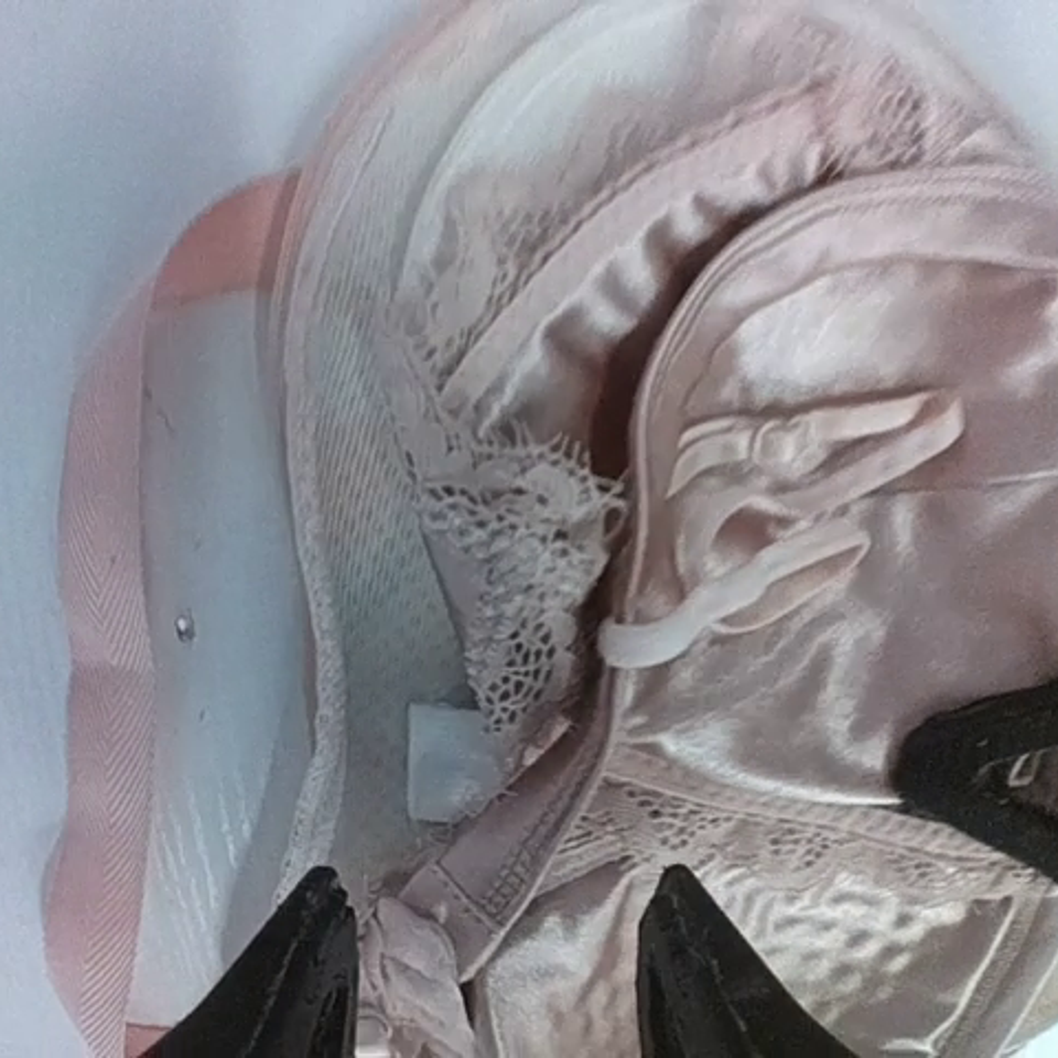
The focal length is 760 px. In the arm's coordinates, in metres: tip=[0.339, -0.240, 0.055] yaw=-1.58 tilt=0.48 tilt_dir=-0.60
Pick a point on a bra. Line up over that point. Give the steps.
Bra: pixel (858, 552)
Going straight down, the gripper lands at: (443, 798)
Error right in the picture ≈ 0.078 m
Error up in the picture ≈ 0.044 m
Picture right, in the arm's axes = (cos(yaw), sin(yaw)) = (cos(-1.58), sin(-1.58)) = (-0.009, -1.000)
Picture up, in the arm's axes = (-sin(yaw), cos(yaw)) = (1.000, -0.009)
Move = error right * picture right + error up * picture up = 0.078 * (-0.009, -1.000) + 0.044 * (1.000, -0.009) = (0.043, -0.078) m
New position = tip + move = (0.339, -0.240) + (0.043, -0.078) = (0.382, -0.318) m
Length of the move = sqrt(0.043^2 + (-0.078)^2) = 0.089 m
Already lined up (within 0.02 m)? 0.089 >= 0.02, so no
